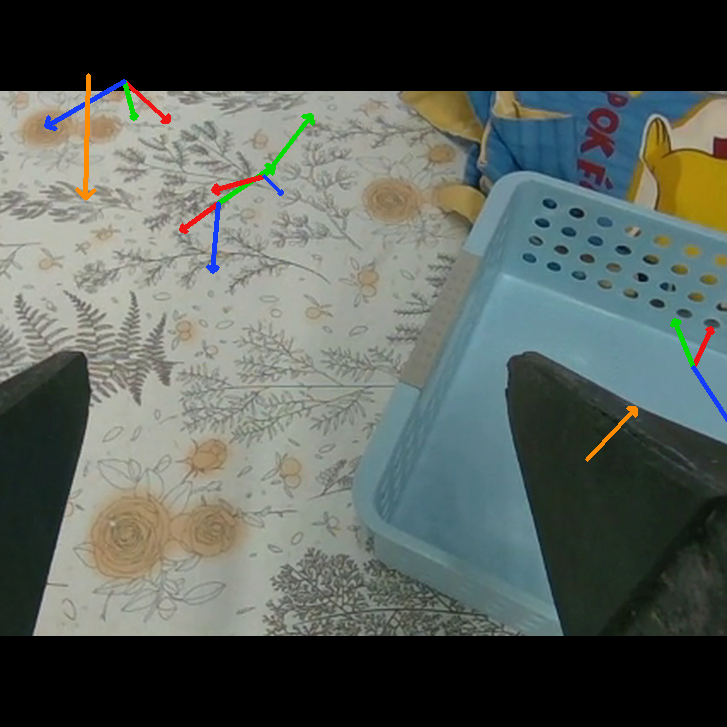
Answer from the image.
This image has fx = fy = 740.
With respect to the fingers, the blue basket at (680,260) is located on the right.
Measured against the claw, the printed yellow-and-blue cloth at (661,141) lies right.
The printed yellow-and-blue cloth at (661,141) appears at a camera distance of 18.3 in.
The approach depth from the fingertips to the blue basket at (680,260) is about 6.7 in.
